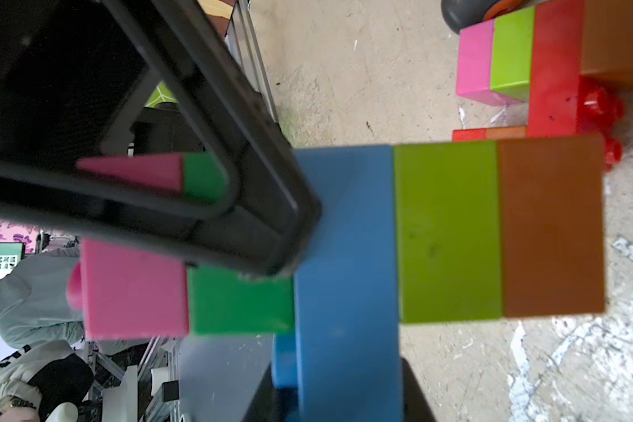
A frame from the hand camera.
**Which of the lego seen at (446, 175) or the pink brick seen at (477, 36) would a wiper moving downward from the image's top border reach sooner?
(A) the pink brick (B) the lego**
(A)

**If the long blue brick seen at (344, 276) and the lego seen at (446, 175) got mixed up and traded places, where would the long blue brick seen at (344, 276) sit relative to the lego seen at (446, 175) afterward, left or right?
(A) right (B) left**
(A)

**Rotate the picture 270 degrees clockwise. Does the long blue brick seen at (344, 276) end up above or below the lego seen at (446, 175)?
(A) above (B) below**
(B)

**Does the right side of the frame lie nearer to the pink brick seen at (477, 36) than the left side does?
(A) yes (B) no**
(A)

